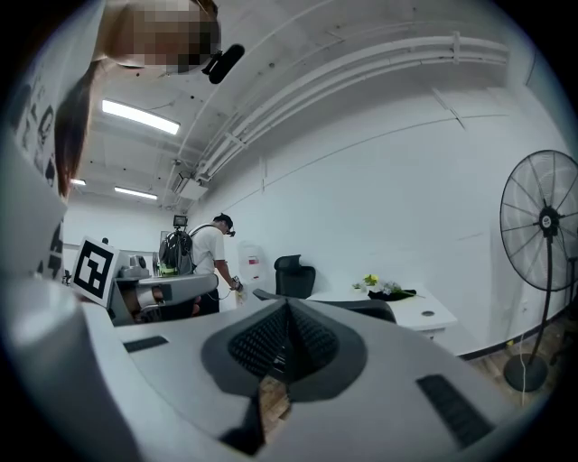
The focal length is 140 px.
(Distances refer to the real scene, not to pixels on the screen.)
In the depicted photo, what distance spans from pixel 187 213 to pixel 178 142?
3203mm

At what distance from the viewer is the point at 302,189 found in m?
1.58

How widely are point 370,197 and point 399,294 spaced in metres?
0.83

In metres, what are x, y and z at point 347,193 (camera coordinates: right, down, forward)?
(0.565, -0.358, 1.247)

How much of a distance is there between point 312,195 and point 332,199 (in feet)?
0.81

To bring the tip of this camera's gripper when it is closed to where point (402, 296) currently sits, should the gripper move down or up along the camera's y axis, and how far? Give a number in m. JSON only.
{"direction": "down", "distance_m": 0.401}

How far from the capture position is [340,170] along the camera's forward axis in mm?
1317

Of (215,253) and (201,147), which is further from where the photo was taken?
(201,147)

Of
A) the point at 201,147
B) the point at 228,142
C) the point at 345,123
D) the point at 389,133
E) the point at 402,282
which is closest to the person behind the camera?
the point at 402,282

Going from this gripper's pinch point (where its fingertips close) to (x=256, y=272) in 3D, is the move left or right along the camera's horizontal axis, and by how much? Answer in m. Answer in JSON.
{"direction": "left", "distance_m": 0.419}

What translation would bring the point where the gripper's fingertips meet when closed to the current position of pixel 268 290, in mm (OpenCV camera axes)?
(-269, 744, 1590)

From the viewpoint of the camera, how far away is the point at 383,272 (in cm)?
96.1

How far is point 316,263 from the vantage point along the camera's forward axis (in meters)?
1.34

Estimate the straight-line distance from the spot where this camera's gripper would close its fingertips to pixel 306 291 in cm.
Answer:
123.6

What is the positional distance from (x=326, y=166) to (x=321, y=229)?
2.385ft

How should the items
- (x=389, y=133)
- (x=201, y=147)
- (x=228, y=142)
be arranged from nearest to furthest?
(x=389, y=133)
(x=228, y=142)
(x=201, y=147)

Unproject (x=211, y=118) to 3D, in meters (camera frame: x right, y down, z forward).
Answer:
(-1.560, -2.238, 2.043)

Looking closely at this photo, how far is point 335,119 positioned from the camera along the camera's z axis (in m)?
1.43

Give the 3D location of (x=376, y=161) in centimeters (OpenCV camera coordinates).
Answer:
(83.7, -66.0, 110.3)

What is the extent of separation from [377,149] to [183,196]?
436.2cm

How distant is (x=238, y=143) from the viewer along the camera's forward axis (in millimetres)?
1786

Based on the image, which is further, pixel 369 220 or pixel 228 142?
pixel 228 142

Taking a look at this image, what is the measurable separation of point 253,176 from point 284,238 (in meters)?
1.33

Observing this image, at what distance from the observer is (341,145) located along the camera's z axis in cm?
134.3

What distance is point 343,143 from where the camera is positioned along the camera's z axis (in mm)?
1331

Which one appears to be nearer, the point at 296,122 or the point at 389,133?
the point at 389,133

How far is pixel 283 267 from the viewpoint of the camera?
1.39 metres
